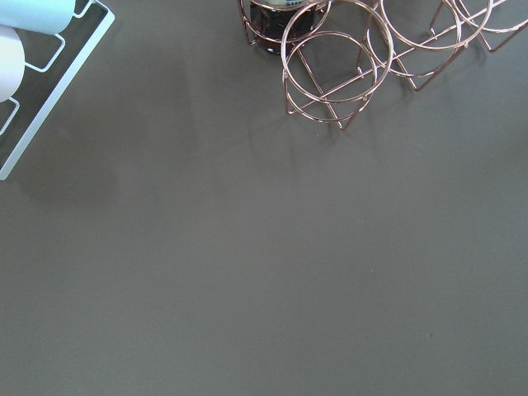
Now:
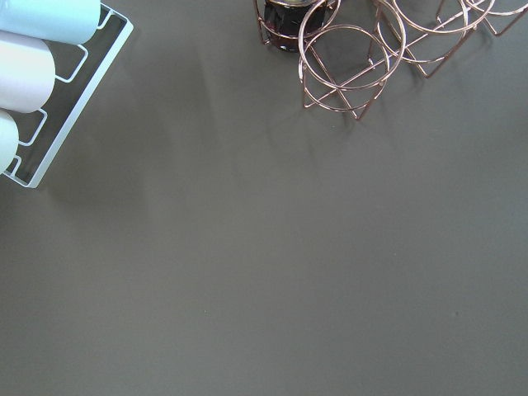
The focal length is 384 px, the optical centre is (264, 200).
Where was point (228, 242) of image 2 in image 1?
[201, 248]
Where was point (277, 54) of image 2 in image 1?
[264, 56]
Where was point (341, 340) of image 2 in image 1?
[312, 355]
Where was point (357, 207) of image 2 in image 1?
[336, 220]
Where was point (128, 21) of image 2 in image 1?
[109, 11]
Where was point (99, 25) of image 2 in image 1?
[78, 14]
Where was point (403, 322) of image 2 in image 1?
[375, 341]
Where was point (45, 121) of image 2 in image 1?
[17, 111]
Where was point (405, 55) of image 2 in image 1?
[394, 67]
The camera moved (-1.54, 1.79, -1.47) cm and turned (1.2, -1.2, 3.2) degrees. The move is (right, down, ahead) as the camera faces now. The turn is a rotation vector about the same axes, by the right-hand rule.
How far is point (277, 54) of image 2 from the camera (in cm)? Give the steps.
Match in image 1: (264, 56)
Lens distortion: small
Corrected for the turn = (264, 56) rotated by (-1.2, 1.2, -3.2) degrees = (264, 65)
Disparity in x = 264 − 277 = -13 px
Pixels from centre = 264 − 264 = 0 px
Depth = (focal length × move right − pixels from centre × move ahead) / disparity = (384 × (-1.54) − 0 × (-1.47)) / (-13) = (-591.36 − 0) / (-13) = -591.36 / (-13) = 45.5 cm
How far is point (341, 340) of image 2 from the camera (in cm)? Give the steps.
Match in image 1: (312, 355)
Lens distortion: small
Corrected for the turn = (312, 355) rotated by (-1.2, 1.2, -3.2) degrees = (330, 362)
Disparity in y = 362 − 340 = 22 px
Pixels from centre = 362 − 200 = 162 px
Depth = (focal length × move down − pixels from centre × move ahead) / disparity = (384 × 1.79 − 162 × (-1.47)) / 22 = (687.36 − (-238.14)) / 22 = 925.5 / 22 = 42.1 cm
